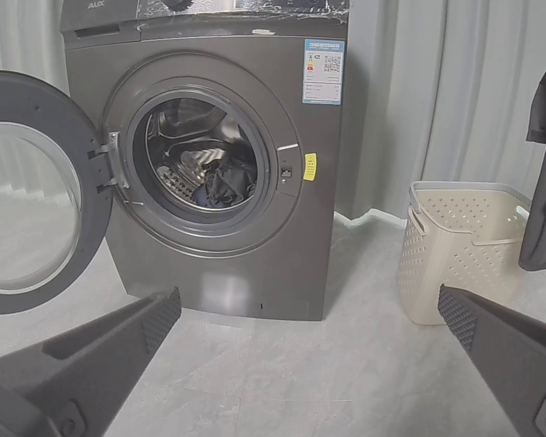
Query: Which one is closer to the lens, the spot at 330,78 or the spot at 360,158, in this image?
Result: The spot at 330,78
Query: Depth ordering question: the spot at 57,253 in front of the spot at 392,74 relative to the camera? Answer yes or no.
Result: Yes
Query: Which has more distance from the camera: the spot at 446,149 or the spot at 445,76?
Result: The spot at 446,149
Query: What distance is the spot at 467,74 from the camera at?
Result: 78.4 cm
Query: need distance the spot at 445,76 to the spot at 360,158
Result: 48.0 cm
Query: Could you work out the distance between the spot at 446,149 and the spot at 57,253?
Result: 130.1 cm
